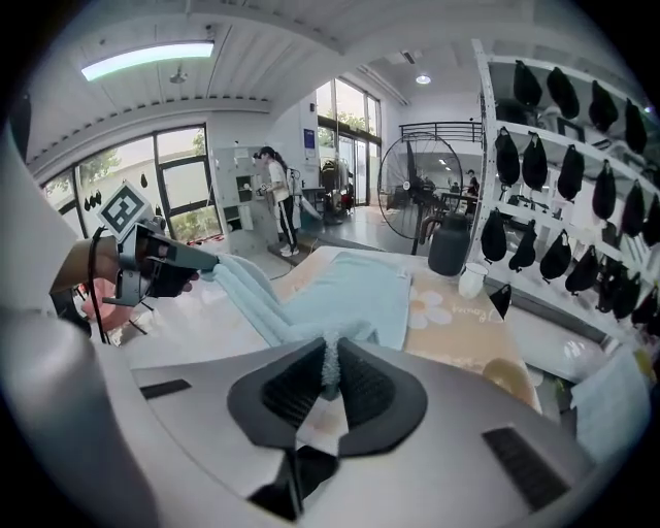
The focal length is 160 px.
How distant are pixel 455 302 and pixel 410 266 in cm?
23.5

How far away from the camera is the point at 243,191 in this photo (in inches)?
87.91

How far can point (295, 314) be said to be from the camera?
1.244 feet

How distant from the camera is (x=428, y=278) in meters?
0.505

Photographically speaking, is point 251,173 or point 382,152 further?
point 382,152

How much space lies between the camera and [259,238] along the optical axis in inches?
104.47

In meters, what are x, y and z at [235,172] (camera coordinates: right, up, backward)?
(-1.562, 1.429, -2.040)

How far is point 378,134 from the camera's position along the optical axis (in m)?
5.040

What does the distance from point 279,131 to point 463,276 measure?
12.449ft

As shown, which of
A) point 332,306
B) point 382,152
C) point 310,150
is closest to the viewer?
point 332,306

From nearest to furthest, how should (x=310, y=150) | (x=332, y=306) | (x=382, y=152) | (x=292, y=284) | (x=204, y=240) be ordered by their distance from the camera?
1. (x=332, y=306)
2. (x=292, y=284)
3. (x=204, y=240)
4. (x=310, y=150)
5. (x=382, y=152)

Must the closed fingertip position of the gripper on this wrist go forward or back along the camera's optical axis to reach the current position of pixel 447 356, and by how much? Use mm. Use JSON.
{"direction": "forward", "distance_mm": 142}

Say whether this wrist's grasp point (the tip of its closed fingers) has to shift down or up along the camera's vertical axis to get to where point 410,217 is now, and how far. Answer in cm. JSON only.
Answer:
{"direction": "up", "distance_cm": 41.7}

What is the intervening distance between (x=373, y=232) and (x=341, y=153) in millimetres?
3290

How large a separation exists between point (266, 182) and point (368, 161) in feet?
14.196

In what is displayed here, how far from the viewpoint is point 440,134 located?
4163 mm

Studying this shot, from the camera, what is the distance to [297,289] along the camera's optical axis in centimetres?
48.1

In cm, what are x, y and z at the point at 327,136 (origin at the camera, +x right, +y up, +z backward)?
(-17.4, 349.1, -363.1)

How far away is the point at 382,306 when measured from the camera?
15.44 inches

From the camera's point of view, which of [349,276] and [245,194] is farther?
[245,194]

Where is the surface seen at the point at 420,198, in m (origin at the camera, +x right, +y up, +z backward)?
(0.637, 0.470, -1.015)

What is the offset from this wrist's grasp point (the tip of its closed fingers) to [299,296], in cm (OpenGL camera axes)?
(-9.3, -4.7, -33.7)

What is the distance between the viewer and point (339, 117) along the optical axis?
3630 mm

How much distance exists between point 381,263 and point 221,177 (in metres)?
2.671

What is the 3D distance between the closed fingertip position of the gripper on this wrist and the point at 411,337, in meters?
0.292

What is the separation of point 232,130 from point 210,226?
5.986 feet
